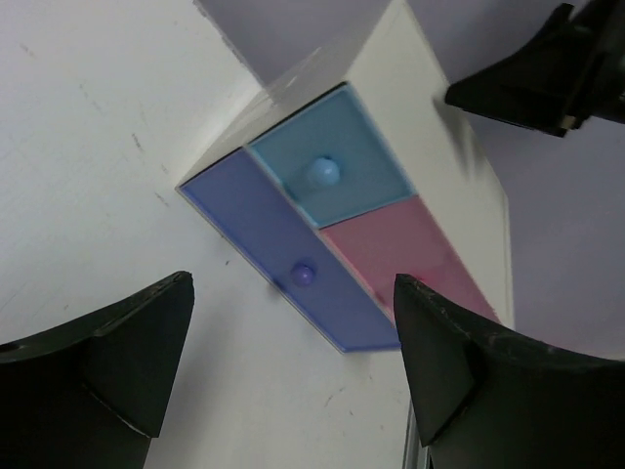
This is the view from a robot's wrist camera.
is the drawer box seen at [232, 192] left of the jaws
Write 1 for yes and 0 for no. 1
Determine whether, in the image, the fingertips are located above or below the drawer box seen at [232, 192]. below
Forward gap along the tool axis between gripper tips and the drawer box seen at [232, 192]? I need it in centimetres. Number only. 11.7
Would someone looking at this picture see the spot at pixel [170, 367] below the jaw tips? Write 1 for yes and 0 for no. 1
